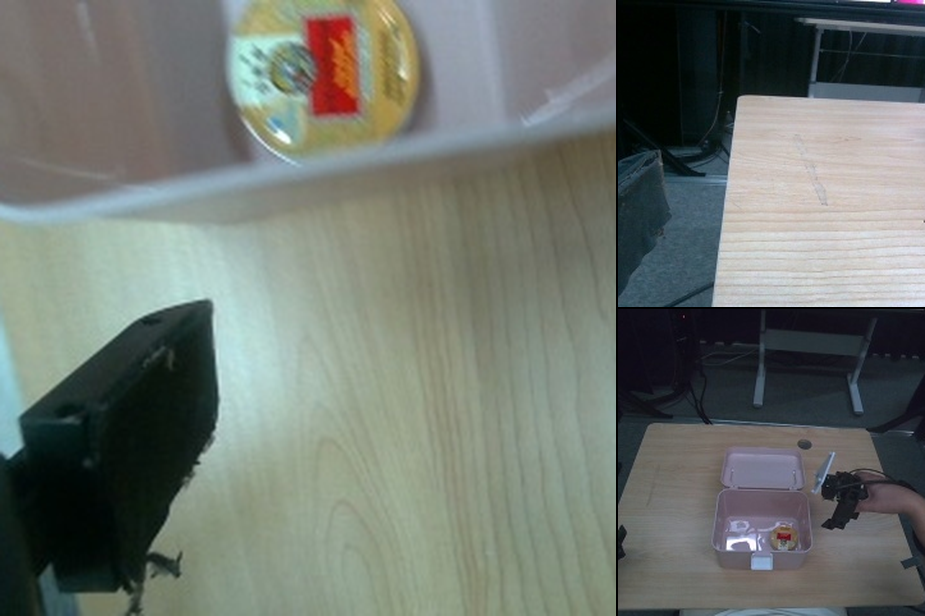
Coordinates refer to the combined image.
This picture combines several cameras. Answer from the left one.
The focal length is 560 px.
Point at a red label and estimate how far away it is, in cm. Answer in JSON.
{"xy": [325, 75], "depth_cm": 21.0}
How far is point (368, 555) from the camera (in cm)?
25.3
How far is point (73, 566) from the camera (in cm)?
6.6
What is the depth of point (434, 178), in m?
0.233
